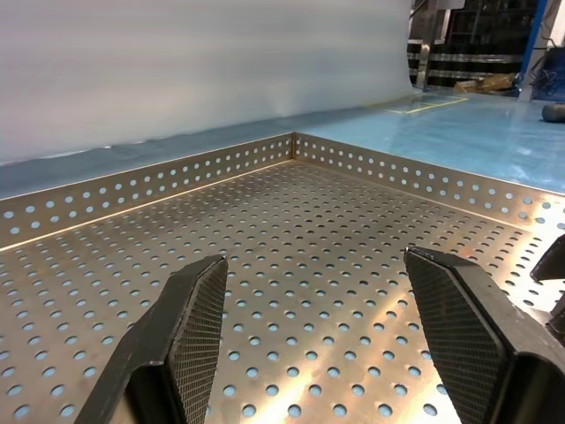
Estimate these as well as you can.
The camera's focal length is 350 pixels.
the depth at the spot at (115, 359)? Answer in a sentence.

The estimated depth of the spot at (115, 359) from the camera is 6.2 cm.

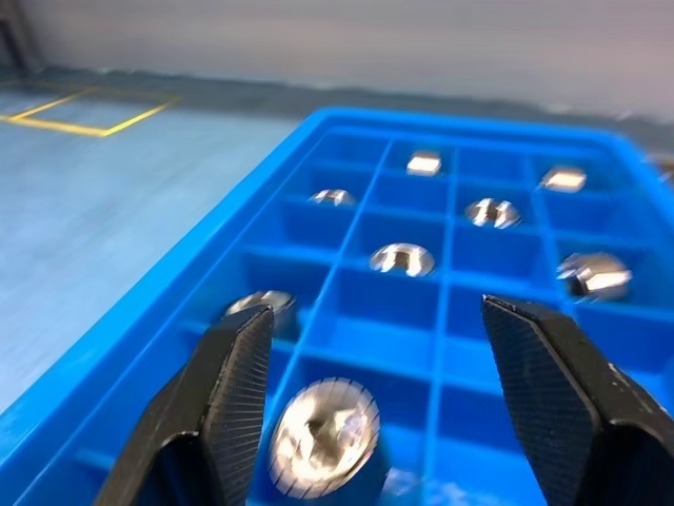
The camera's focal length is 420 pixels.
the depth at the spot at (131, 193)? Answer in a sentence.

The estimated depth of the spot at (131, 193) from the camera is 36.7 cm.

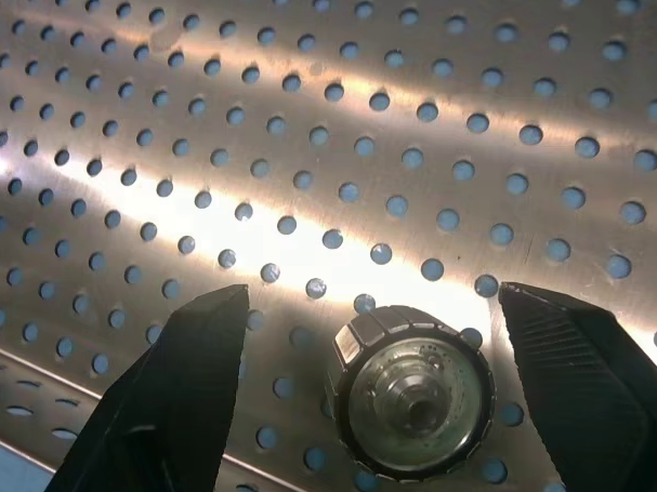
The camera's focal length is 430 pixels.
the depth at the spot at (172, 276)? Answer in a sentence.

The estimated depth of the spot at (172, 276) from the camera is 13.9 cm.

